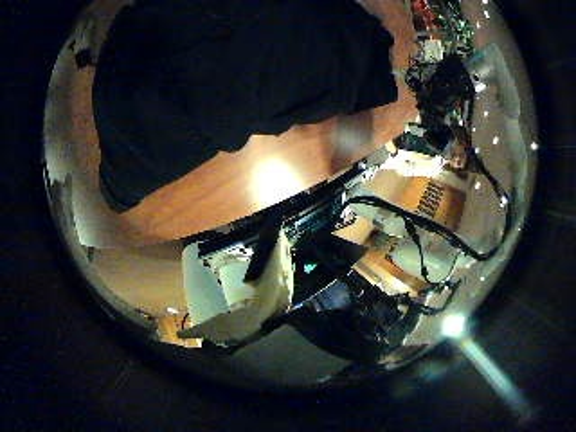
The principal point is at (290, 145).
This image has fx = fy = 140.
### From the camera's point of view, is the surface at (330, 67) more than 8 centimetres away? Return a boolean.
true

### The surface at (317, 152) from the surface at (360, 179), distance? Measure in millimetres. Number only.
315

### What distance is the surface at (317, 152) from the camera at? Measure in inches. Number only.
9.6

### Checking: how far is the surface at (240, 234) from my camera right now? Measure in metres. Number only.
0.292

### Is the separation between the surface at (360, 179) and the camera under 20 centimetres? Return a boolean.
false

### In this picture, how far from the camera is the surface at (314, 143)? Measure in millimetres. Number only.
233

